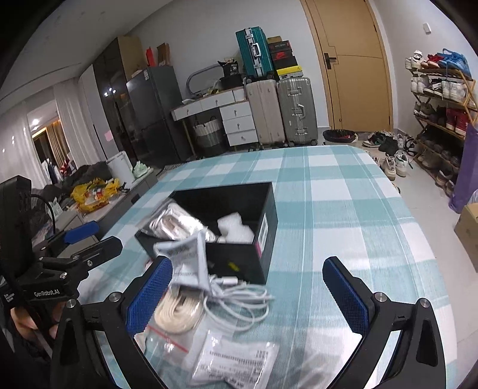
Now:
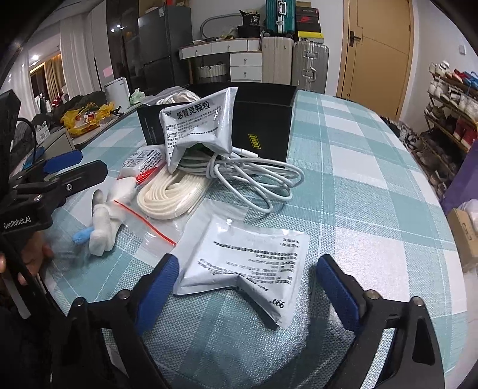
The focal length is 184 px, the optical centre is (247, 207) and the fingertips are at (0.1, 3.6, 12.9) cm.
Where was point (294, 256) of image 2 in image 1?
[263, 363]
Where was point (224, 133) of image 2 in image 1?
[203, 277]
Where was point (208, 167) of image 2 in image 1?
[200, 297]
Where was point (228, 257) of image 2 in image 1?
[220, 363]
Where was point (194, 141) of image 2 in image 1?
[184, 283]
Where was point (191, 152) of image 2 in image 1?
[185, 286]
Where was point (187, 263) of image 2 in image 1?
[193, 367]
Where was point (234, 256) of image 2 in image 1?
[224, 362]
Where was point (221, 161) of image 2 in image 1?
[208, 296]
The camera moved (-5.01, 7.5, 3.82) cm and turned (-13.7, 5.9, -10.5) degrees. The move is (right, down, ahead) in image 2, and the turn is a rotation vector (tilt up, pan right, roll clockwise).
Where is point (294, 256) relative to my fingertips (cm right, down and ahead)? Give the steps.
Match in image 1: (263, 363)
Lens distortion: too large to triangulate
Estimated depth ≈ 11.0 cm
Right of the camera ≈ 2.9 cm
Down from the camera ≈ 3.1 cm
From the fingertips = (right, down, depth) - fingertips = (2.9, 3.1, 11.0) - (0.1, 3.6, 12.9) = (2.8, -0.5, -1.9) cm
Would the fingertips close on that exact spot? maybe
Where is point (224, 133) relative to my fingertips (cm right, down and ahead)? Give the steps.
Match in image 1: (203, 277)
Lens distortion: too large to triangulate
Estimated depth ≈ 13.1 cm
Right of the camera ≈ -1.8 cm
Down from the camera ≈ -5.6 cm
From the fingertips = (right, down, depth) - fingertips = (-1.8, -5.6, 13.1) - (0.1, 3.6, 12.9) = (-1.9, -9.2, 0.2) cm
Would the fingertips close on that exact spot? no
